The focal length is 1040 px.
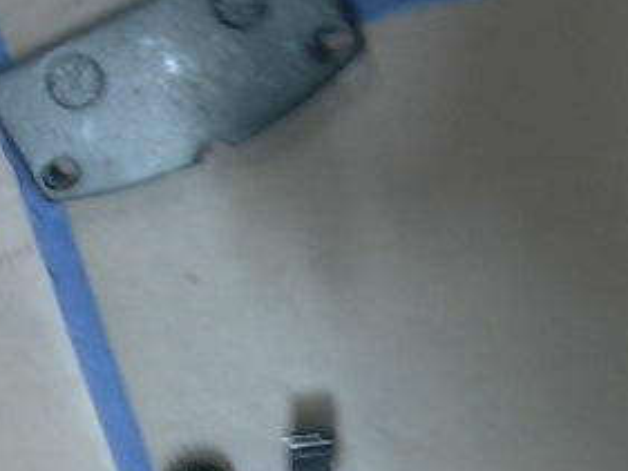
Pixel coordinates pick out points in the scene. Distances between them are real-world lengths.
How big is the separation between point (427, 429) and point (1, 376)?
0.121m

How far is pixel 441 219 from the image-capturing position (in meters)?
0.281

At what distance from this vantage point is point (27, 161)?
26.9 cm

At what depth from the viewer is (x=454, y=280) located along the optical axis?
0.934 ft

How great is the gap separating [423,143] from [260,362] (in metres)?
0.076

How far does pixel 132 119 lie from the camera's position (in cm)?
26.6

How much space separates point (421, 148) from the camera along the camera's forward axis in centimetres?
27.6

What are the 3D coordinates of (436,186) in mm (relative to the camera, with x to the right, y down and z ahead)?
(33, -13, 278)

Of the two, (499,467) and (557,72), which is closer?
(557,72)

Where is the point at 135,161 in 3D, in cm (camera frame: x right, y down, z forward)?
(-4.5, -1.8, 26.9)

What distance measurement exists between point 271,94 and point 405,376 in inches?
3.46

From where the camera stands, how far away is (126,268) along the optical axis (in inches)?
11.22

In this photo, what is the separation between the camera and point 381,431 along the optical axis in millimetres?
296

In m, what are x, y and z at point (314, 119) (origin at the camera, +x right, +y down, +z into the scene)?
(0.000, -0.030, 0.274)

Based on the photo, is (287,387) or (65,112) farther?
(287,387)

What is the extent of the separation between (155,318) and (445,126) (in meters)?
0.095

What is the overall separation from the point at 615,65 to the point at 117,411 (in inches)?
6.54

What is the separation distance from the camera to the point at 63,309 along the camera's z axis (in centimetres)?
28.8

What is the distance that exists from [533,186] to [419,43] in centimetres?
4.9

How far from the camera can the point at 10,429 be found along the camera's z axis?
297mm
